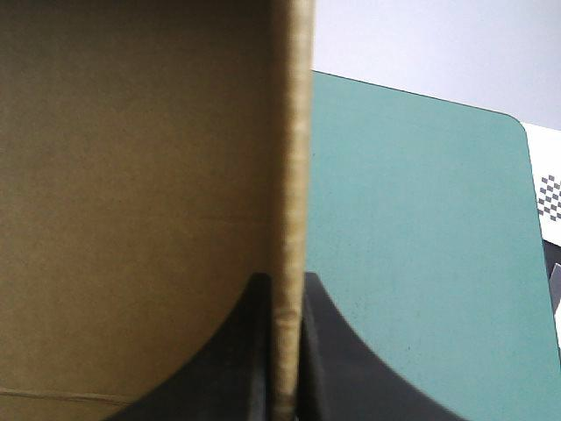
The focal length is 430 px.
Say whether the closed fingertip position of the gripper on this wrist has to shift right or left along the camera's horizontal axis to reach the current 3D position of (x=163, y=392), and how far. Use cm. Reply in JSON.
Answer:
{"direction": "left", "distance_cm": 1.9}

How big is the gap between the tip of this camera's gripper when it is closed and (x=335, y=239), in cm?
38.8

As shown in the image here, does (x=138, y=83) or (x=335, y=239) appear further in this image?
(x=335, y=239)

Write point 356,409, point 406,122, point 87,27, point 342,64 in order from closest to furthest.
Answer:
point 356,409
point 87,27
point 406,122
point 342,64

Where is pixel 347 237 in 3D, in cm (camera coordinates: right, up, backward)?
(8.0, -5.5, -50.8)

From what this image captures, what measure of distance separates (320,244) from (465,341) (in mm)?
187

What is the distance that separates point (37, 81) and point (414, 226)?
0.454 meters

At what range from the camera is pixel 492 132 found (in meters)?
0.612

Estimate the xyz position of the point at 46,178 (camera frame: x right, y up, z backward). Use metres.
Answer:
(-0.086, 0.004, -0.161)

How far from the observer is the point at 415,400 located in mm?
65

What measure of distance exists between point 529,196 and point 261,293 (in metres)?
0.573

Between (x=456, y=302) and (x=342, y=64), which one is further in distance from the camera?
(x=342, y=64)

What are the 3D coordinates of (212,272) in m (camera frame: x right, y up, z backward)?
(-0.025, -0.031, -0.163)

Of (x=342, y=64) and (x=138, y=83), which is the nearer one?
(x=138, y=83)

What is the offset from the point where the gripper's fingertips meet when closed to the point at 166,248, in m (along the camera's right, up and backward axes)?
(-0.044, 0.010, -0.040)

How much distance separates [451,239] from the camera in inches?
20.74

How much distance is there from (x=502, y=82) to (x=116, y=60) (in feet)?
2.733

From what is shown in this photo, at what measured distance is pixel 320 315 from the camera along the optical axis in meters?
0.095

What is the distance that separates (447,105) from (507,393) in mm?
371

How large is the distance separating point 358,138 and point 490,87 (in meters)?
0.390

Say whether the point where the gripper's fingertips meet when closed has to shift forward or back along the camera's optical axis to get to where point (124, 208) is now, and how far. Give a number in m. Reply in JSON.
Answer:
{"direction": "forward", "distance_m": 0.039}

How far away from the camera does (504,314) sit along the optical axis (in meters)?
0.495

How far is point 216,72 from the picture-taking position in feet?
0.500

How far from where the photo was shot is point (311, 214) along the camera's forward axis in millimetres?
513

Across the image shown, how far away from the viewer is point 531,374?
1.539ft

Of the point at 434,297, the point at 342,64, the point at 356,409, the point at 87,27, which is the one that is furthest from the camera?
the point at 342,64

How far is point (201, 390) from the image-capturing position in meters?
0.066
